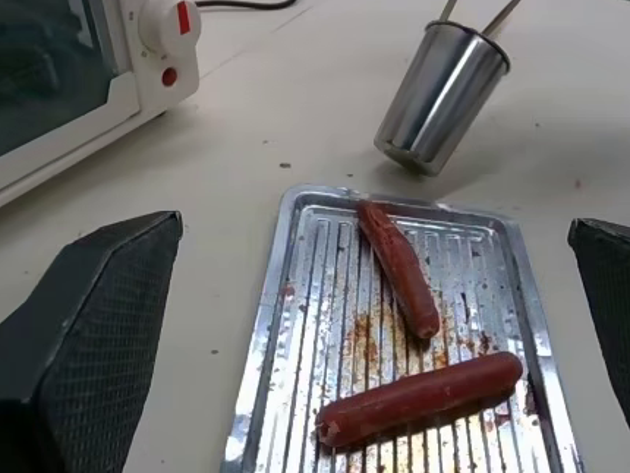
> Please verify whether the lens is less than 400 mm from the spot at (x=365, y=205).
yep
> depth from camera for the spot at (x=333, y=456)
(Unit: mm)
230 mm
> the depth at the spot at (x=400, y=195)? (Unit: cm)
36.3 cm
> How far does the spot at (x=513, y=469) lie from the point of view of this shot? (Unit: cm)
23.2 cm
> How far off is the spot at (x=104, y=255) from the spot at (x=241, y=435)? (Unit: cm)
17.5 cm
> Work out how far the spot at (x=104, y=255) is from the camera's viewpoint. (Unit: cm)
7.5 cm
